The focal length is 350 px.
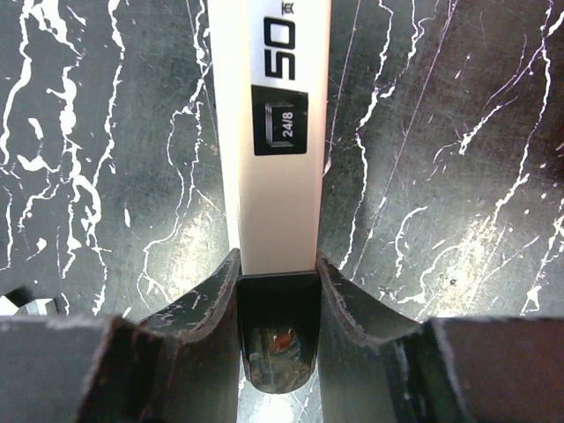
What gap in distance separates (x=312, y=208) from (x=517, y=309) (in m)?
0.15

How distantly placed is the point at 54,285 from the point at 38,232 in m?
0.04

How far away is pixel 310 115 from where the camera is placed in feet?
0.31

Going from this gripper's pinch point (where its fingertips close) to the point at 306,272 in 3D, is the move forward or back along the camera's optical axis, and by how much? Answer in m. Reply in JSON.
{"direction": "back", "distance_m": 0.035}

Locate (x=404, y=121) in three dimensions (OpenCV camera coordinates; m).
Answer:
(0.058, -0.046, 0.167)

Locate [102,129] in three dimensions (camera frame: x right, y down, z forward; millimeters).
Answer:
(-99, -46, 185)

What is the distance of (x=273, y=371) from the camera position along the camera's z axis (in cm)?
12.2

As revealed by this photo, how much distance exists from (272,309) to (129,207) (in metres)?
0.12

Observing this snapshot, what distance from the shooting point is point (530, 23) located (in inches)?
6.00

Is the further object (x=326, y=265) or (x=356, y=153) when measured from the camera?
(x=356, y=153)

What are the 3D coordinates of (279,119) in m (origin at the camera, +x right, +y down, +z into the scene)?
(-0.002, -0.026, 0.093)

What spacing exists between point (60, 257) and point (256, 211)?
0.17m

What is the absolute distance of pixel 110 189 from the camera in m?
0.19

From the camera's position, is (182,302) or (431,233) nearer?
(182,302)

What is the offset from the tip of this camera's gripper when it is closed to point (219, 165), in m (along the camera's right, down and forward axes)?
(-0.033, -0.046, 0.033)

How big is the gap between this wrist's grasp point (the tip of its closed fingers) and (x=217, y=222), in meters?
0.06

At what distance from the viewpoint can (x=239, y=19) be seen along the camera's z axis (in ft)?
0.27

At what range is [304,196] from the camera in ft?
0.34

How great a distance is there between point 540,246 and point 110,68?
9.40 inches

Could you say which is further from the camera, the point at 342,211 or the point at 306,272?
the point at 342,211

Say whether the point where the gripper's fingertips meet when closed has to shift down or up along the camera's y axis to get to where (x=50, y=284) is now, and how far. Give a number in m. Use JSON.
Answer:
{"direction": "down", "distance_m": 0.023}

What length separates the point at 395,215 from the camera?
17.8cm

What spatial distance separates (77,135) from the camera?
0.614 feet

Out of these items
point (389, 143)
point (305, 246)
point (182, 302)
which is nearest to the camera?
point (182, 302)

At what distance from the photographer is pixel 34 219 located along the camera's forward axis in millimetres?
202

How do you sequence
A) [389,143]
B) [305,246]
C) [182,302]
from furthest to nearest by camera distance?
[389,143] > [305,246] > [182,302]

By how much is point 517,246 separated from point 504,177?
1.45 inches
